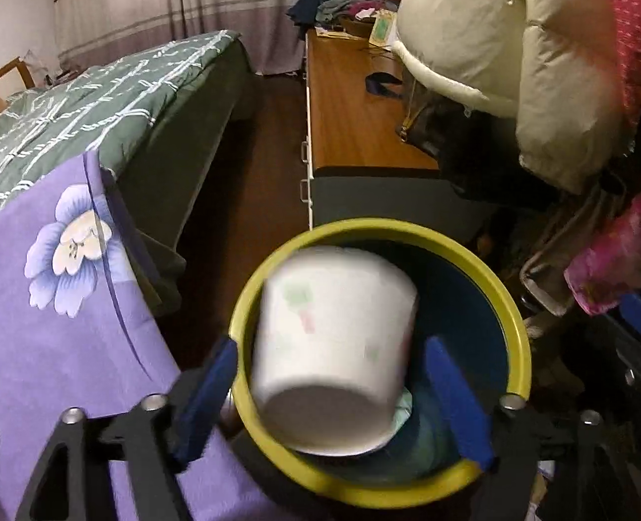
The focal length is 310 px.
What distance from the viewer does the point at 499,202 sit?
364 mm

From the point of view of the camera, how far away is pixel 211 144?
3.765ft

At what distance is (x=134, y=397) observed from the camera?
0.129 metres

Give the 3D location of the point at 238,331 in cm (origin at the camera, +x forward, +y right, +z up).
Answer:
(20.2, -5.7, -4.9)

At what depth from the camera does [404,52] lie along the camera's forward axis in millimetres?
327

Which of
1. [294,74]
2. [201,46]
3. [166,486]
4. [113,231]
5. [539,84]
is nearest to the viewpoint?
[166,486]

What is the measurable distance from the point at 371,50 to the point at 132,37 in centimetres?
235.0

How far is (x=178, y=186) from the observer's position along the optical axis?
880 millimetres

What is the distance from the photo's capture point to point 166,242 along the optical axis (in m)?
0.808

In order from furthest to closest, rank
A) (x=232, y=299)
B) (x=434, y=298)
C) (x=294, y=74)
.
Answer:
(x=294, y=74), (x=232, y=299), (x=434, y=298)

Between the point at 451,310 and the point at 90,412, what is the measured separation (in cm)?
30.9

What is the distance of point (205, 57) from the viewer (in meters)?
1.117

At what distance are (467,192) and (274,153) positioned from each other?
56.56 inches

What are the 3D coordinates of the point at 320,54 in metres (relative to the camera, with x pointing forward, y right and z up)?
(1.060, -0.006, 0.855)

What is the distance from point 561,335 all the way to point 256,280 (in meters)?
0.375

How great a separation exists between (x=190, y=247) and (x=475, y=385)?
1.259m

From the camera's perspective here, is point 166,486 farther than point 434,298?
No

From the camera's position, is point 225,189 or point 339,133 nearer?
point 339,133

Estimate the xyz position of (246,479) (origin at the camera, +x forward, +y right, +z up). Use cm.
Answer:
(11.2, -3.5, -10.1)

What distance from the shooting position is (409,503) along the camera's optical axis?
0.425 ft

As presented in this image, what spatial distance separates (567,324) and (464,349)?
17.3 centimetres

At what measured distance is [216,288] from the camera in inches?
42.45

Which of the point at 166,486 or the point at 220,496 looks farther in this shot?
the point at 220,496
